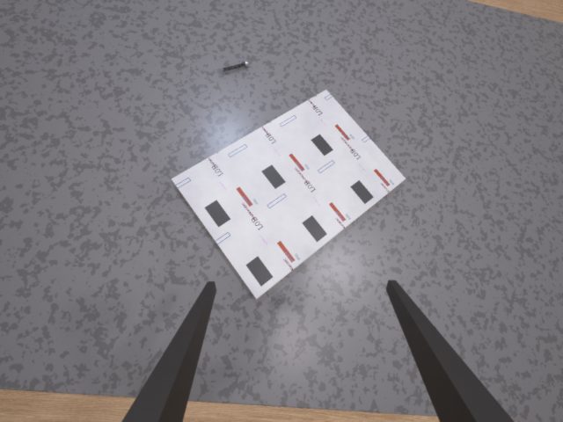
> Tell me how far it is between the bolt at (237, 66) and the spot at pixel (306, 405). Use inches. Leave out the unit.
16.3
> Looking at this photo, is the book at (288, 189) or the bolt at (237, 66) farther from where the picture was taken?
bolt
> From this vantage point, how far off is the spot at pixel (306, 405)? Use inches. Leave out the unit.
9.6
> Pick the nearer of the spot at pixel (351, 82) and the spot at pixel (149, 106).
spot at pixel (149, 106)
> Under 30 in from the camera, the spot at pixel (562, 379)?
yes
